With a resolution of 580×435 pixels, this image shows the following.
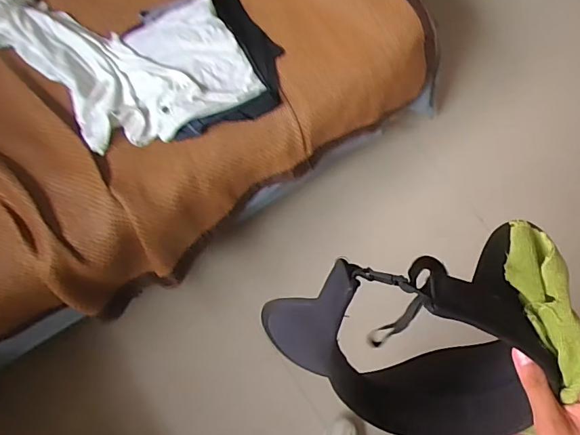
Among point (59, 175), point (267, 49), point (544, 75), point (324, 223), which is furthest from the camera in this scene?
point (544, 75)

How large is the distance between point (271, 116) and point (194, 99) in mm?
174

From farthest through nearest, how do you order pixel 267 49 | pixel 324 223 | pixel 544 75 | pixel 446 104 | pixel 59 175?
pixel 544 75, pixel 446 104, pixel 324 223, pixel 267 49, pixel 59 175

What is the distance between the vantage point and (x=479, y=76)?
70.93 inches

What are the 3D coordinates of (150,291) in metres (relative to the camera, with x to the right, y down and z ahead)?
(-0.349, 0.191, 1.260)

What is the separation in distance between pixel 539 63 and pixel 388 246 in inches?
44.93

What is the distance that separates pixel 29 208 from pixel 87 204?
0.332ft

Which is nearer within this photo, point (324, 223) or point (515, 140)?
point (324, 223)

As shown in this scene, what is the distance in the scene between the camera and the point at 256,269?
1471 mm

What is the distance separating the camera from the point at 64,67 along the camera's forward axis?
3.751 feet

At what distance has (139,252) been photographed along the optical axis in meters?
1.09

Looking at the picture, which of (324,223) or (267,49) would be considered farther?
(324,223)

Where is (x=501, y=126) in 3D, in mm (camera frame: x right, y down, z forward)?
(890, -386, 1791)

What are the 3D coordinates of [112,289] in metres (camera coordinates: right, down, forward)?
(-0.399, 0.168, 1.144)

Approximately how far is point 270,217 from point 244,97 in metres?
0.41

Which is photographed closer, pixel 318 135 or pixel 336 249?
pixel 318 135

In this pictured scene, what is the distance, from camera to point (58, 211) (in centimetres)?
103.7

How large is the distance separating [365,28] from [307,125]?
0.30m

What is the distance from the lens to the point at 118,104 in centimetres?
108.7

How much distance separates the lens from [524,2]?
1824 millimetres

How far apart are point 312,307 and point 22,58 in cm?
111.7

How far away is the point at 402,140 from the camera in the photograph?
1.54 meters

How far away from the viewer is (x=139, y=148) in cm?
104.1
